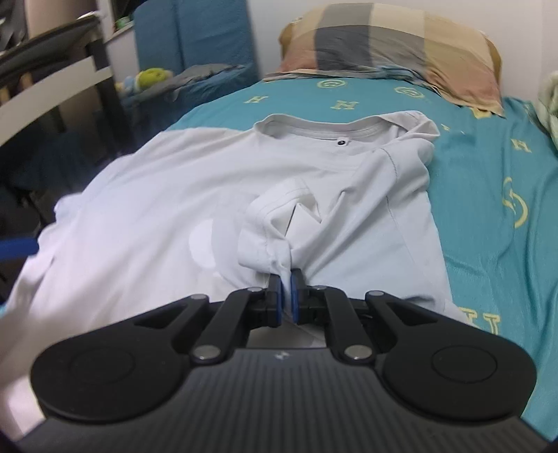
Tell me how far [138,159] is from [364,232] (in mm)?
315

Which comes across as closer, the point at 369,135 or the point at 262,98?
the point at 369,135

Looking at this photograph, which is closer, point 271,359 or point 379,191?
point 271,359

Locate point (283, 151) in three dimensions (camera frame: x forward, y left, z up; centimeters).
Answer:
(30.4, 0.1, 7.8)

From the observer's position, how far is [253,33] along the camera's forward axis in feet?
3.22

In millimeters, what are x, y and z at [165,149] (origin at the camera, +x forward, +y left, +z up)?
(327, 165, 94)

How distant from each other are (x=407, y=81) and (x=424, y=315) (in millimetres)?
728

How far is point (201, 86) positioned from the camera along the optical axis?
2.582ft

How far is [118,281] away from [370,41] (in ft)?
2.73

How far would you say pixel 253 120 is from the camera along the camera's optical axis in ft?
1.52

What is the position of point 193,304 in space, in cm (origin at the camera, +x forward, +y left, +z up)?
(8.2, 3.1, -3.0)

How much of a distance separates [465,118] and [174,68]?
1.23 meters

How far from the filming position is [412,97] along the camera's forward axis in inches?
19.62

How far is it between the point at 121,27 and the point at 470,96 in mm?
1913

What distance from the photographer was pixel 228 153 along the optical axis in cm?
32.1

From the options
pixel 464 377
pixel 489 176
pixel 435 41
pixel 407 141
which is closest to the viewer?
pixel 464 377

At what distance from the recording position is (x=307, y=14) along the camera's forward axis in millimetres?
745

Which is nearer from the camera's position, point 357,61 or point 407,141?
point 407,141

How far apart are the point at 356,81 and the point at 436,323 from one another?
0.69m

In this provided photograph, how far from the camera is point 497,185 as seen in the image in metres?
0.26

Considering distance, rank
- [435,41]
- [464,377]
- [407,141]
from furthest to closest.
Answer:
[435,41] > [407,141] > [464,377]

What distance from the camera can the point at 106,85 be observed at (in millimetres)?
541

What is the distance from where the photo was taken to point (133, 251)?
20.6 centimetres
